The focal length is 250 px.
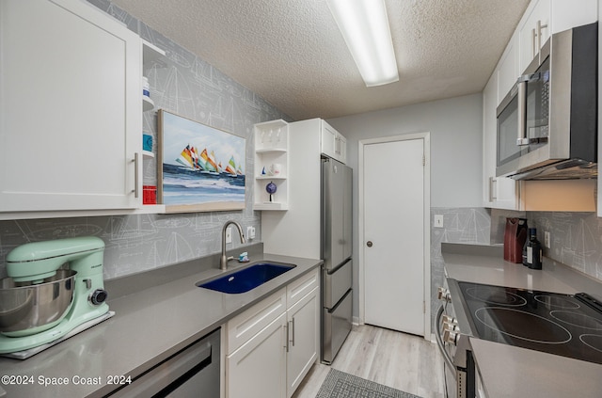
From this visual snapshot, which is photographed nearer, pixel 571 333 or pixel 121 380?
pixel 121 380

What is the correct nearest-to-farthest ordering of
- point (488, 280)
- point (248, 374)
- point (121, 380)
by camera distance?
point (121, 380) < point (248, 374) < point (488, 280)

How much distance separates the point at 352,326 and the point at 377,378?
777 mm

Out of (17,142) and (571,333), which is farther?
(571,333)

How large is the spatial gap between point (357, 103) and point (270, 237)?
1.60 m

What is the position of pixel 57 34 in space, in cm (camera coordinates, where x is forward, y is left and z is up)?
(85, 84, 57)

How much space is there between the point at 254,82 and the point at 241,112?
0.27 m

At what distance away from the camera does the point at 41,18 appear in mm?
810

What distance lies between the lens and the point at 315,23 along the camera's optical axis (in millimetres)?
1379

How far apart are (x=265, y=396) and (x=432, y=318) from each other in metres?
1.80

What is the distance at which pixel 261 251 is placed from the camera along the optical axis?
7.57 feet

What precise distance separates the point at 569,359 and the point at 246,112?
2.29 metres

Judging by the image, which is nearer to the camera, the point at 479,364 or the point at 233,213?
the point at 479,364

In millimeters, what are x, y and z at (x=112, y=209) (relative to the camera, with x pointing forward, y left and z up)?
(1010, 776, -43)

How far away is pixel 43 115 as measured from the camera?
809 millimetres

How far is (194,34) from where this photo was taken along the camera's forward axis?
1475 mm

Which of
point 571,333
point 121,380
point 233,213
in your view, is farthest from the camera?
point 233,213

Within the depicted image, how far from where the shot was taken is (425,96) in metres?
2.33

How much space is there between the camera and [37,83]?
2.60 feet

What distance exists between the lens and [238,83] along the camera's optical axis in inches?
81.5

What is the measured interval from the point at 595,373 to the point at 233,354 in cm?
125

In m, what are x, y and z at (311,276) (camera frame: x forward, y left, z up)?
(1.95, -0.09, -0.61)

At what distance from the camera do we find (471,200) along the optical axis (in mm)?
2283
